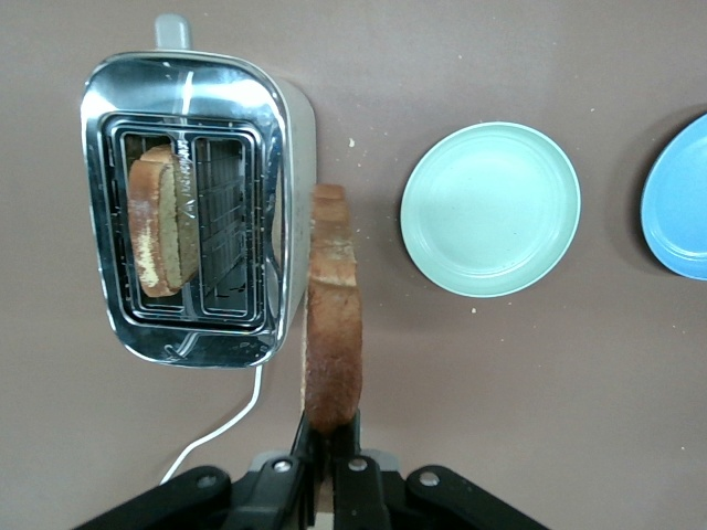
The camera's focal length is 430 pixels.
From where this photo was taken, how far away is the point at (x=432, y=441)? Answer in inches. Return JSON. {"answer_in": 24.0}
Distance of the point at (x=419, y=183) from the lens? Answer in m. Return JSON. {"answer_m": 0.480}
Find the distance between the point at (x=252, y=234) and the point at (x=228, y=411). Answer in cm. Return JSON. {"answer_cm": 36.9}
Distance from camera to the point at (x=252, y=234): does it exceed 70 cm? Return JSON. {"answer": false}
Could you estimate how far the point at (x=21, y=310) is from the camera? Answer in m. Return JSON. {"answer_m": 0.555}
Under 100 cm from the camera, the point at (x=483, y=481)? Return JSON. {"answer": true}
